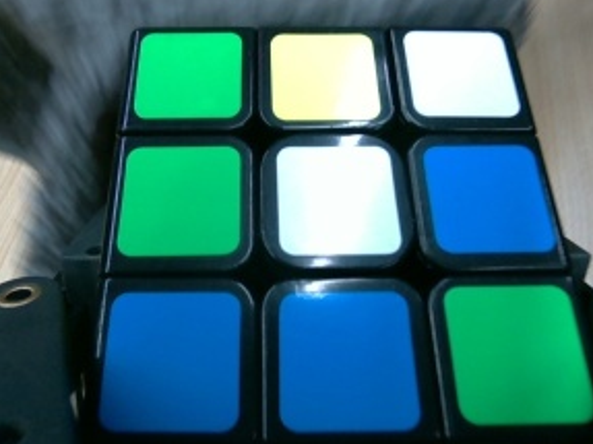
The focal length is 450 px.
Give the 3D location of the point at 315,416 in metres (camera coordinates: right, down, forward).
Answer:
(0.002, 0.027, 0.062)

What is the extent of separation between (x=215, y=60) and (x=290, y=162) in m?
0.024

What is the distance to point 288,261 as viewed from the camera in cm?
6.9

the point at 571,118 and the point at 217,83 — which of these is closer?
the point at 217,83

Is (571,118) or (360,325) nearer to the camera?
(360,325)

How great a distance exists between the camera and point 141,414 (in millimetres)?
61

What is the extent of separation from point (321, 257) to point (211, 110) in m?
0.032

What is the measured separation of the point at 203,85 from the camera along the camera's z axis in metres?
0.079

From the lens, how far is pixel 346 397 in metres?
0.063

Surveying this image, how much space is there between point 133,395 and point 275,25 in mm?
71

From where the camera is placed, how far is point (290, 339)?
0.214 ft

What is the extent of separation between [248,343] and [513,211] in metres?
0.047

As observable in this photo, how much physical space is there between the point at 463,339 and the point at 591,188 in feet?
0.554

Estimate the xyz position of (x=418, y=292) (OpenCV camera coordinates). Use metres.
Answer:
(0.018, 0.011, 0.069)

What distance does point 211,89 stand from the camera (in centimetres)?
7.9

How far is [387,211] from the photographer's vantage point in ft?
0.238

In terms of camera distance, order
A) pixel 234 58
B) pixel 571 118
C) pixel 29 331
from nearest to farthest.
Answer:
pixel 29 331, pixel 234 58, pixel 571 118

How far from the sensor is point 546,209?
2.92 inches

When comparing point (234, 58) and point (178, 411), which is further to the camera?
point (234, 58)

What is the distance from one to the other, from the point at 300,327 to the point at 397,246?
0.020m

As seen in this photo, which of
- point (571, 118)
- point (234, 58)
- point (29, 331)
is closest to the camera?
point (29, 331)

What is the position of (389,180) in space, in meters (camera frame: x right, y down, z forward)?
(0.015, -0.007, 0.074)

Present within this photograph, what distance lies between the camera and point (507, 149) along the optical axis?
0.078m
